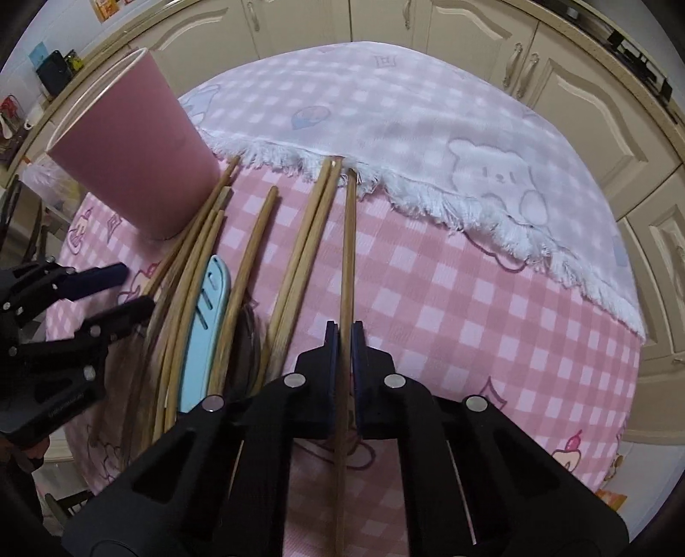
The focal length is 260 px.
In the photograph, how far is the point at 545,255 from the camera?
12.7 centimetres

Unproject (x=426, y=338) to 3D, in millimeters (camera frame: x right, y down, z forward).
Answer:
(40, 37, 124)

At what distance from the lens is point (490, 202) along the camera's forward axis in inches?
5.64

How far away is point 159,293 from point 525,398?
0.753 feet

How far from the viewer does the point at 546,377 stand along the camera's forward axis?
108mm

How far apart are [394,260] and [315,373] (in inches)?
2.96

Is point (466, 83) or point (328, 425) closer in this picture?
point (328, 425)

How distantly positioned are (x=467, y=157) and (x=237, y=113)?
190 mm

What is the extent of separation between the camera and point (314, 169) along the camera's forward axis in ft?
0.52

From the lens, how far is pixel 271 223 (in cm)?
15.1

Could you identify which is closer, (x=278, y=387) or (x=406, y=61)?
(x=278, y=387)

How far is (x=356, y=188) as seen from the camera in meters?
0.15

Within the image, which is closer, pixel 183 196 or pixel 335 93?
pixel 183 196

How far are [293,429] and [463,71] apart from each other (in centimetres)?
30.8

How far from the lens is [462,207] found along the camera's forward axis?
0.14 meters

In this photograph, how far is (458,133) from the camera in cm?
16.5

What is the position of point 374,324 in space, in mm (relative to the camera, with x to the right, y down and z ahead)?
(15, 30, 128)
